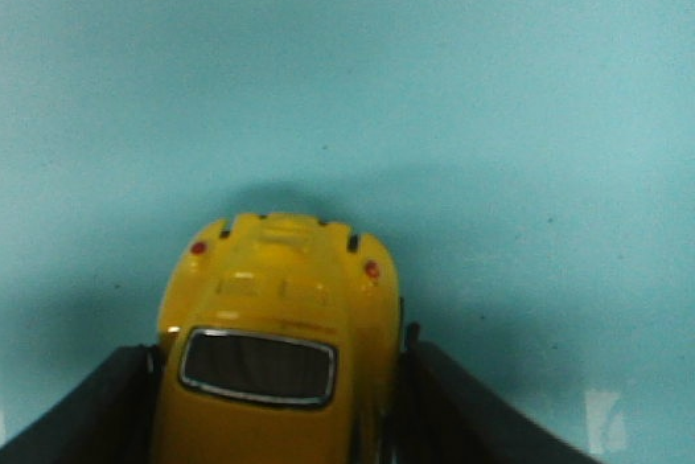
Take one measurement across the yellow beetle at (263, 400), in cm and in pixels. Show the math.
Physical size ≈ 4.1 cm
Edges: (160, 393), (388, 409)
Size in the image = sqrt((388 - 160)^2 + (409 - 393)^2) = 229 px
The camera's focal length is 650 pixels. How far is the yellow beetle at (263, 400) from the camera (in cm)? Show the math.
Distance from the camera = focal length * physical size / size in the image = 650 * 4.1 / 229 = 11.6 cm
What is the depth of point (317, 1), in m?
0.165
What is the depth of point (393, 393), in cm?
11.9
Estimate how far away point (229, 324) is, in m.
0.110
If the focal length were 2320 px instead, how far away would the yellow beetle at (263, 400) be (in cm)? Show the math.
Distance from the camera = focal length * physical size / size in the image = 2320 * 4.1 / 229 = 41.5 cm
